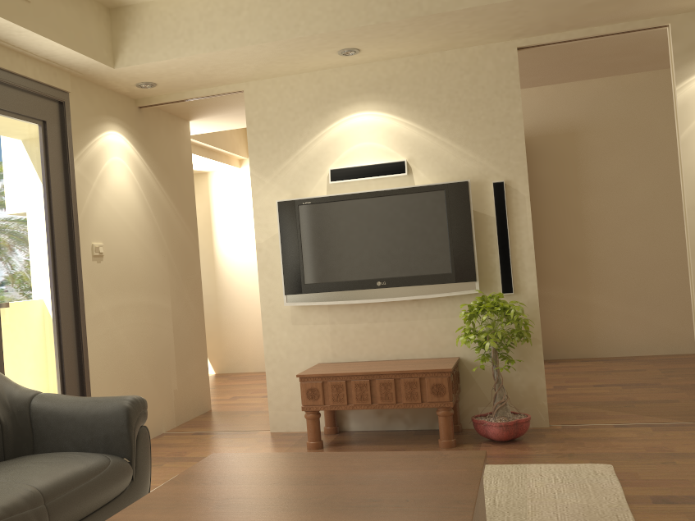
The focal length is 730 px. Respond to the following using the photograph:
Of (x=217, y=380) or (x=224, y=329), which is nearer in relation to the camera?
(x=217, y=380)

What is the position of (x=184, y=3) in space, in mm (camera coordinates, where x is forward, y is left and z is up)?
(4643, 1051, 1652)

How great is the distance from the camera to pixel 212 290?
29.4 ft

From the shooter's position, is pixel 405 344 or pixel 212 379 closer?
pixel 405 344

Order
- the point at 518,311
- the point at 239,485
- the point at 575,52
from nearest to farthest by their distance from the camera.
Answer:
1. the point at 239,485
2. the point at 518,311
3. the point at 575,52

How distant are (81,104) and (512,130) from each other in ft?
9.59

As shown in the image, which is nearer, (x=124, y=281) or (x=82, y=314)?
(x=82, y=314)

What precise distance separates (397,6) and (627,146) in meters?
4.41

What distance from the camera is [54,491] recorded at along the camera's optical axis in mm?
2690

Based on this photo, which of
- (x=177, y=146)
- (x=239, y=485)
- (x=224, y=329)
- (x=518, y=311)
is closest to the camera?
(x=239, y=485)

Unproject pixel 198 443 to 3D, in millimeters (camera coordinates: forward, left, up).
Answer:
(5163, 1060, -1306)

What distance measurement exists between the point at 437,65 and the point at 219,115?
7.22ft

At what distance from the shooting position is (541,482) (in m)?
3.71

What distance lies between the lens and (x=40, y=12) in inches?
159

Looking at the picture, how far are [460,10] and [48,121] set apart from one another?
8.65 ft

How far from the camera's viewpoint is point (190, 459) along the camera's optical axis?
4.72 meters

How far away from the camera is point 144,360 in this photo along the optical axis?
5.41 meters

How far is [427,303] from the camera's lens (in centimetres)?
507

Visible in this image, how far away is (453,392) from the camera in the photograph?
4552 mm

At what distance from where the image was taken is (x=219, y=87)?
543 centimetres

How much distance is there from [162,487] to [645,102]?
6994 mm

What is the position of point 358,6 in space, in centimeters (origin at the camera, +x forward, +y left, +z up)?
(437, -6, 152)

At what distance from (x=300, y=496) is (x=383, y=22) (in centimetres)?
305
